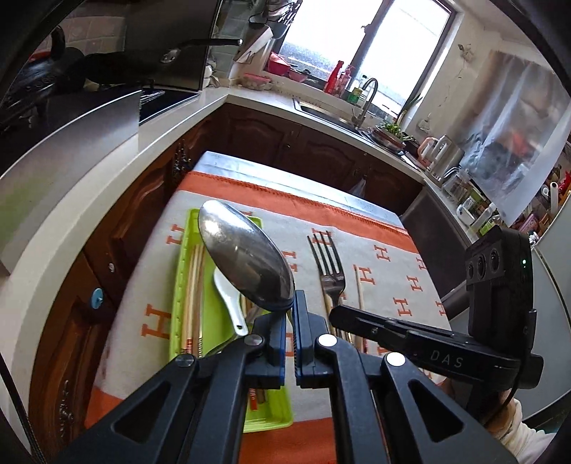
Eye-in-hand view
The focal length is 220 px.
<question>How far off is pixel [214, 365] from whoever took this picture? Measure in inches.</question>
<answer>2.6</answer>
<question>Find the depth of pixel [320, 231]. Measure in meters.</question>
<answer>0.460</answer>
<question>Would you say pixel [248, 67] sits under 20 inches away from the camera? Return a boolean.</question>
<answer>false</answer>
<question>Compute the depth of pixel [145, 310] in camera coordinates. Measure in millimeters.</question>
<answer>226</answer>
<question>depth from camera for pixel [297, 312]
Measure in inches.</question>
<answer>3.8</answer>
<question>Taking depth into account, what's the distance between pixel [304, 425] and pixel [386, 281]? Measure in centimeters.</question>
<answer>33.6</answer>
